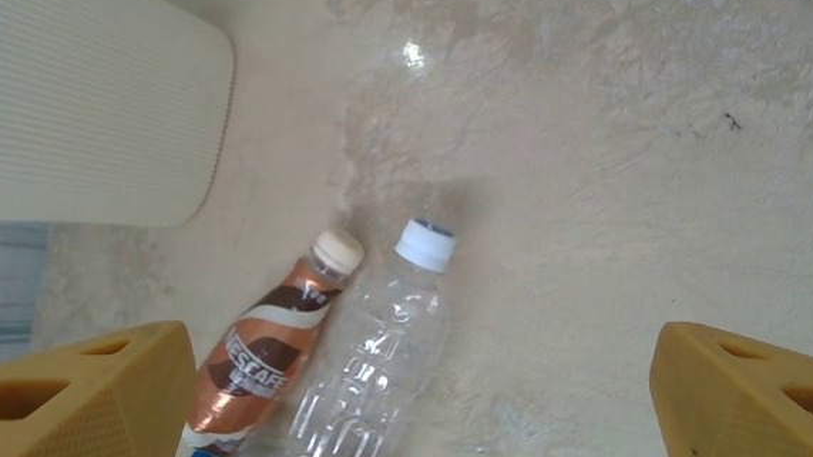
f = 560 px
The white cap at pixel (426, 245): how wide (centimetres)? Roughly is fine. Reply in plain English. -> Looks like 3 centimeters.
The bottle at pixel (261, 352) — real length (centimetres)? Roughly is fine. Reply in plain English. -> Approximately 17 centimeters.
Would the bottle at pixel (261, 352) go between two walls 10 centimeters apart? Return a boolean. -> True
Which would the camera see as farther away: the beige bin or the bottle at pixel (261, 352)? Reply in plain English. -> That would be the beige bin.
How far is the white cap at pixel (426, 245) from me, looking through this camera (centimetres)? Roughly is fine. Reply in plain English. -> That's 31 centimeters.
